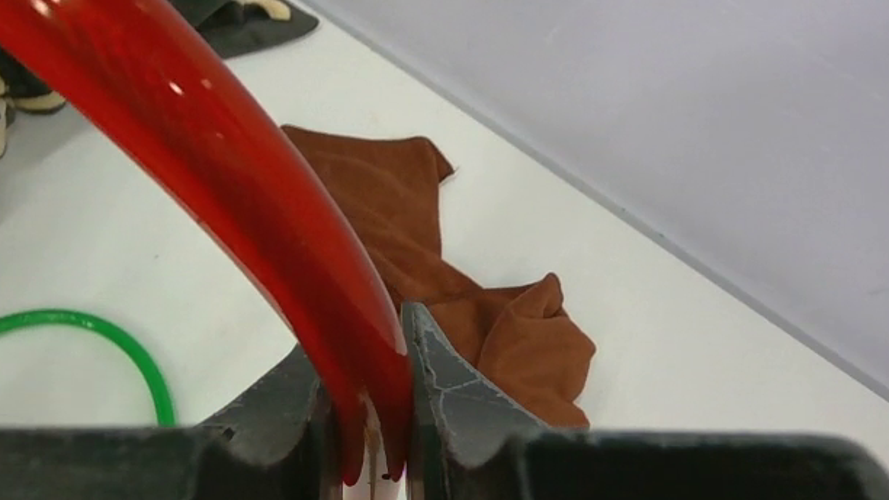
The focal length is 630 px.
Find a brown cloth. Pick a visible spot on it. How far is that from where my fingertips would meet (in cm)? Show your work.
Where the fingertips would meet: at (375, 314), depth ≈ 15.0 cm
Brown cloth: at (510, 329), depth ≈ 48.6 cm
Forward = object depth − fingertip depth = 48.6 − 15.0 = 33.6 cm
Right of the fingertips ≈ 10.1 cm
Down from the fingertips ≈ 5.0 cm
Straight-line distance = √(forward² + right² + down²) = √(33.6² + 10.1² + 5.0²) = 35.4 cm
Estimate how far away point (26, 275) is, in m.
0.495
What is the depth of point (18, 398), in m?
0.449
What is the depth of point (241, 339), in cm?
51.5
